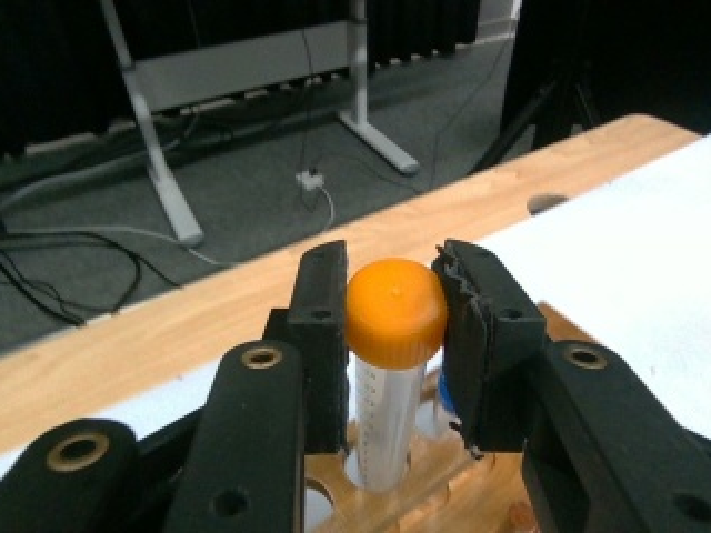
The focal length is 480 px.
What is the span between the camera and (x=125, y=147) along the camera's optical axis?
1.770 metres

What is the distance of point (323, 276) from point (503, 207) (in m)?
0.389

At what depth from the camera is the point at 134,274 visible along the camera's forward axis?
128.0cm

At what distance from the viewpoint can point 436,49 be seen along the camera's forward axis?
2.358m

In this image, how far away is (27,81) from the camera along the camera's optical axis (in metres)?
1.638

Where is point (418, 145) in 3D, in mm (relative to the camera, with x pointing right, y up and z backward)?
(227, 437, -1743)

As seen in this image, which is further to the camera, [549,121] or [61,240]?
[549,121]

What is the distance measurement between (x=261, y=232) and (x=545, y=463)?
53.56 inches

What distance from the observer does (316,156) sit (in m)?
1.705

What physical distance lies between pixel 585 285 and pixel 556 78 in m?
1.262

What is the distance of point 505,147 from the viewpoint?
148.4cm

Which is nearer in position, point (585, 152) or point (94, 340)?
point (94, 340)

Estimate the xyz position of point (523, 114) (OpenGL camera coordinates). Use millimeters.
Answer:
(504, 459, -1454)

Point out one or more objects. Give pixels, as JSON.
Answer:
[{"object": "clear graduated tube", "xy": [392, 309]}, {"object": "wooden rack", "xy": [456, 489]}]

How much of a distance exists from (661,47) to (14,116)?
200.4 cm

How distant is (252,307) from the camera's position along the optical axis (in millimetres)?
358

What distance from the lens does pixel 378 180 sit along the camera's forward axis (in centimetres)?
157.7

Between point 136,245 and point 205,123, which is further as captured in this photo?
point 205,123
